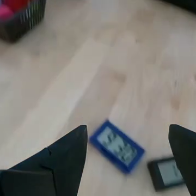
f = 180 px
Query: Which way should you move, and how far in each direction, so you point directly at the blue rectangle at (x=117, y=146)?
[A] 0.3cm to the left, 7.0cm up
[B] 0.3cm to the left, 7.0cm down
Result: [B]
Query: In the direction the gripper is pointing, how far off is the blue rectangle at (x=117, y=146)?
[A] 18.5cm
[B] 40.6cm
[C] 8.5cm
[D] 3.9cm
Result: [C]
